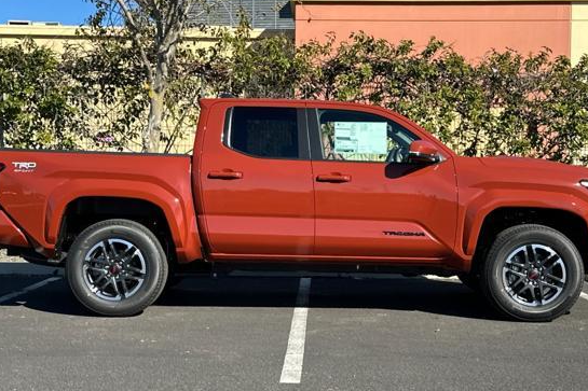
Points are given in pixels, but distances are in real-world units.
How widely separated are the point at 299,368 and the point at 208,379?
2.21 feet

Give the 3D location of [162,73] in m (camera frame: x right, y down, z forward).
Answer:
(-1.91, -1.77, 9.83)

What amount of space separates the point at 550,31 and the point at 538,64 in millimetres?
15130

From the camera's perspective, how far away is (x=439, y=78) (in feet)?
32.8

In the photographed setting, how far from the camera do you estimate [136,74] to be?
10.4m

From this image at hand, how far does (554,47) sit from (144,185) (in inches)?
824

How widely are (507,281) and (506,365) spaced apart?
1.31 m

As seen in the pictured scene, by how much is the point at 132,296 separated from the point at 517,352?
342 cm

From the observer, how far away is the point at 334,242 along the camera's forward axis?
6.13 meters

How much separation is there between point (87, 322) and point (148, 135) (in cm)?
414

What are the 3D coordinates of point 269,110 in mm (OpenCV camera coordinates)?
(-235, -808, 6418)

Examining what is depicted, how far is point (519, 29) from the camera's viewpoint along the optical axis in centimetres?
2356

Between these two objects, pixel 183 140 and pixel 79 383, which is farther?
pixel 183 140

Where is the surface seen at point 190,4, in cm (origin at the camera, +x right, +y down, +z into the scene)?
(-147, -270, 960)

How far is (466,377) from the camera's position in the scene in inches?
187

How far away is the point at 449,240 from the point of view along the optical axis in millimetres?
6122

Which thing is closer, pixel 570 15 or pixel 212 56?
pixel 212 56

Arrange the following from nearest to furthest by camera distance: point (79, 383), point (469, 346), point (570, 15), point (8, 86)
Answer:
point (79, 383) < point (469, 346) < point (8, 86) < point (570, 15)

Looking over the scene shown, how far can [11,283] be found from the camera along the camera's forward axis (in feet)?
27.2

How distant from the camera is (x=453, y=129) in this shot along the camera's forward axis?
9.97 m

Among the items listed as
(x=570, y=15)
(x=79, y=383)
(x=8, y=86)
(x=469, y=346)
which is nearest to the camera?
(x=79, y=383)

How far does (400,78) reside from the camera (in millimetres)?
10070

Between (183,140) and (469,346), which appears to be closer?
(469,346)
